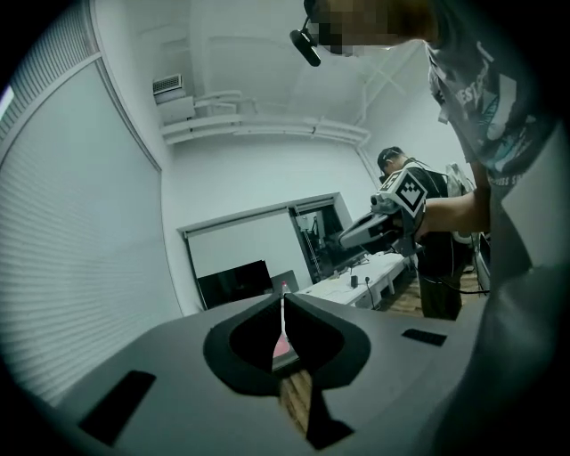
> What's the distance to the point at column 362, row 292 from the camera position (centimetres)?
84 cm
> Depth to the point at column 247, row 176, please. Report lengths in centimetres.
156 cm
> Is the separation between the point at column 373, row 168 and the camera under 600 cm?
yes
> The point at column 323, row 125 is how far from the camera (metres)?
1.73 m
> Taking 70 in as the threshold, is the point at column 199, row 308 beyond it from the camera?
no
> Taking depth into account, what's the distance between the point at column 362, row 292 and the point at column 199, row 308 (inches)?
60 in
